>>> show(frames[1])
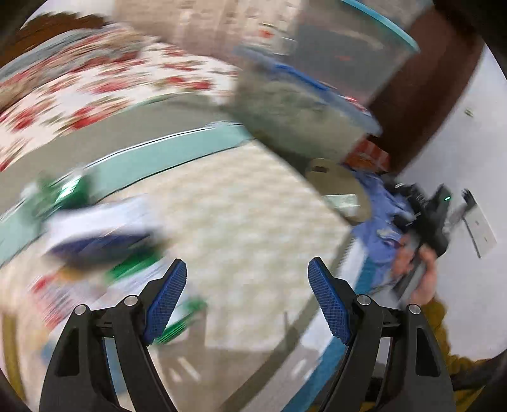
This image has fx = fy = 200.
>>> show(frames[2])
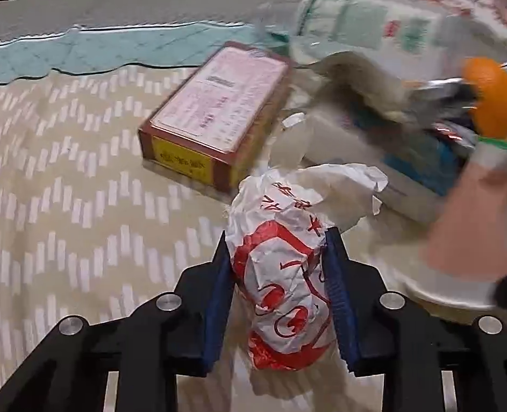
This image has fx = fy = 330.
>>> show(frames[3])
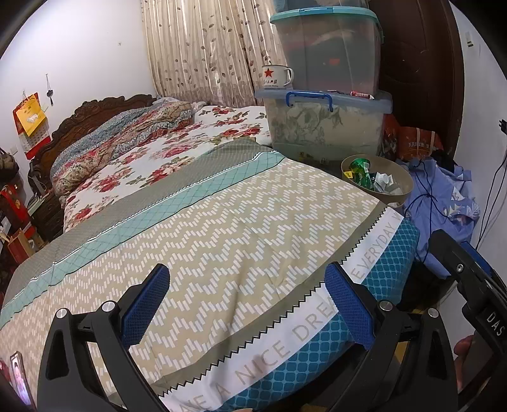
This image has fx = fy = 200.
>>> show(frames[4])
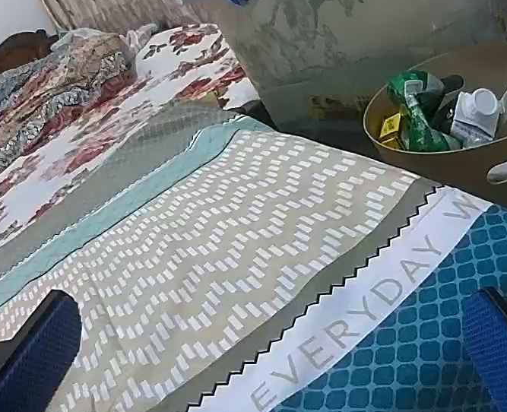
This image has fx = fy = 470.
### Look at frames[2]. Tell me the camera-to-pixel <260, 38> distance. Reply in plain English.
Its depth is about 0.300 m.

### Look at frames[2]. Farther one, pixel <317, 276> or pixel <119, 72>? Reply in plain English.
Looks like pixel <119, 72>.

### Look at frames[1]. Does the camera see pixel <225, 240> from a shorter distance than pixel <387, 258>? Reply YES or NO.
YES

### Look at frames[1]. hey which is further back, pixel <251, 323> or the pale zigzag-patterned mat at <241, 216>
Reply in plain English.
The pale zigzag-patterned mat at <241, 216>, it's more distant.

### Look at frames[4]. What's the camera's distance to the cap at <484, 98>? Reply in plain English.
The cap at <484, 98> sits about 0.385 m away.

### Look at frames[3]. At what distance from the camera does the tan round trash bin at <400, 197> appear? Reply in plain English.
It's about 0.351 m away.

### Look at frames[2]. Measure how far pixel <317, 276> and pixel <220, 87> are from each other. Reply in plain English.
About 0.144 m, straight-line.

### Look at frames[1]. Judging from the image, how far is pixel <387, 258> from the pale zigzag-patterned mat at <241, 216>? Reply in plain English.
Straight line: 0.707 m.

